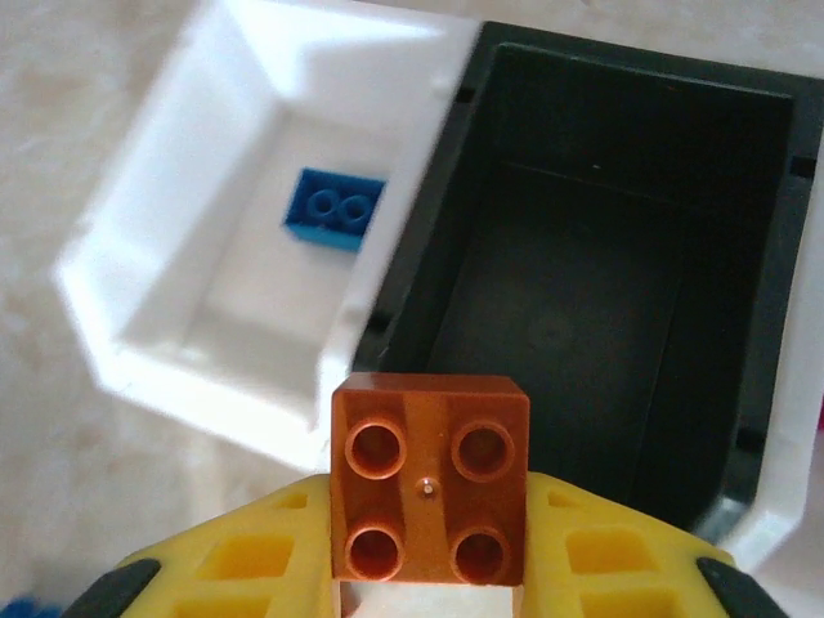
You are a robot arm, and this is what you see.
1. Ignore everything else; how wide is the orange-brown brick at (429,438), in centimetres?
Approx. 2.9 centimetres
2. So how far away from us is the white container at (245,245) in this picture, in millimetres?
Approx. 268 millimetres
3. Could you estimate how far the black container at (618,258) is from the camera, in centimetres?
Approx. 23.5 centimetres
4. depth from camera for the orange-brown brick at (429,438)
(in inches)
Approx. 3.0 inches
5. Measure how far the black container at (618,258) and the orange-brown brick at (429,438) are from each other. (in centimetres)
Approx. 19.0 centimetres
